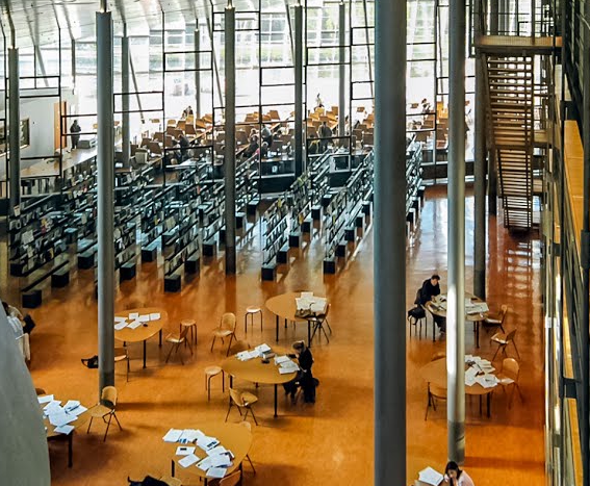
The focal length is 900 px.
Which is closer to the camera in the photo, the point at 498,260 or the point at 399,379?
the point at 399,379

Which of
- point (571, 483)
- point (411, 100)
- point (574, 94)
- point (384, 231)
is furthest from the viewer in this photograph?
point (411, 100)

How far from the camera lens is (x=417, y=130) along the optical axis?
19.4m

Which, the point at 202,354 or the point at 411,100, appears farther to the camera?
the point at 411,100

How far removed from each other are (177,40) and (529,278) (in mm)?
9978

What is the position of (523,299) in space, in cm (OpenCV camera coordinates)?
(300, 73, 1192)

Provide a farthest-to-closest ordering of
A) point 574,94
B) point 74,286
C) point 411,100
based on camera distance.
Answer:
point 411,100 → point 74,286 → point 574,94

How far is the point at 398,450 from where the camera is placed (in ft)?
16.7

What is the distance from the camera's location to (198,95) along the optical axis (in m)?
17.7

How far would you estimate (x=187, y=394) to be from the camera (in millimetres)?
9232

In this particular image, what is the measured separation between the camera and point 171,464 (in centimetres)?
774

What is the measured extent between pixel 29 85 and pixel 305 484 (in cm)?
1501

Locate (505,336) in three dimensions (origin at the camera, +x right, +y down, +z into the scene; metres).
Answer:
(2.29, 1.02, 9.93)

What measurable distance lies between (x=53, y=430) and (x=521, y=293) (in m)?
6.78

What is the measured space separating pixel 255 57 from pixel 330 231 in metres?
6.05

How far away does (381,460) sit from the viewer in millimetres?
5103

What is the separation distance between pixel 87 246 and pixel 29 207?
214 cm

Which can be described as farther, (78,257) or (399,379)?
(78,257)

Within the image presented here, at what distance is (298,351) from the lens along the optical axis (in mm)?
9519

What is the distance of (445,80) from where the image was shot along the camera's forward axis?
58.0 feet

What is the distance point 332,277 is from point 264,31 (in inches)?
289

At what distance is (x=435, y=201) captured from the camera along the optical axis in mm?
18230

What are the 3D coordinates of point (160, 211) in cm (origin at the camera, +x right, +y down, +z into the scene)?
(-230, -54, 1540)
